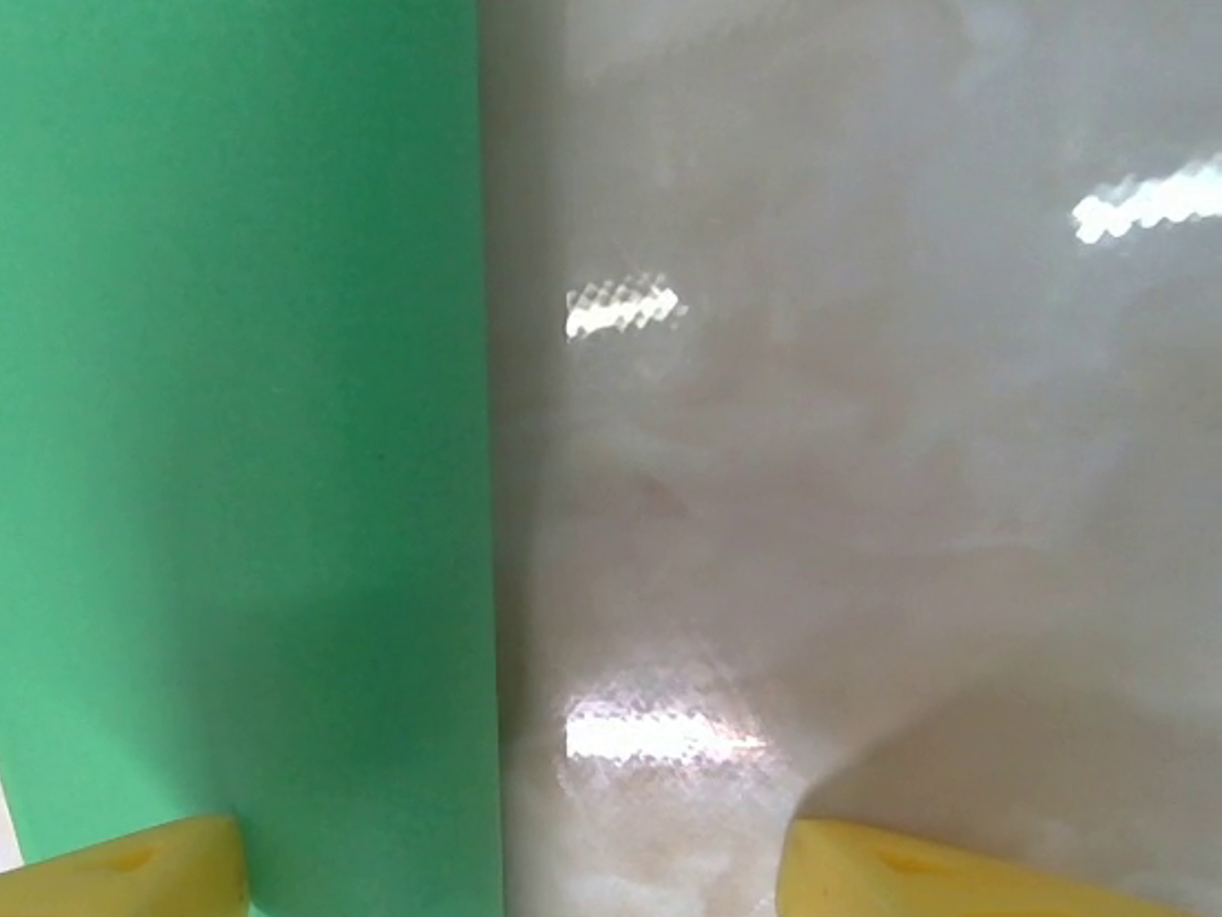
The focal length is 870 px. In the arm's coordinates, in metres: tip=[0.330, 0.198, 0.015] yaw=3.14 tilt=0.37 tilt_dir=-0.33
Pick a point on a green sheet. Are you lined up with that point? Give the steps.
Green sheet: at (167, 224)
Spot straight below the gripper: (546, 807)
Offset right in the picture ≈ -0.034 m
Offset up in the picture ≈ 0.065 m
Picture right, in the arm's axes = (cos(yaw), sin(yaw)) = (cos(3.14), sin(3.14)) = (-1.000, 0.002)
Picture up, in the arm's axes = (-sin(yaw), cos(yaw)) = (-0.002, -1.000)
Move = offset right · picture right + offset up · picture up = -0.034 · (-1.000, 0.002) + 0.065 · (-0.002, -1.000) = (0.034, -0.065) m
Target = tip + move = (0.330, 0.198) + (0.034, -0.065) = (0.364, 0.133) m
Length of the move = √(0.034² + (-0.065)²) = 0.073 m
Lined up (within 0.02 m)? 0.073 ≥ 0.02, so no
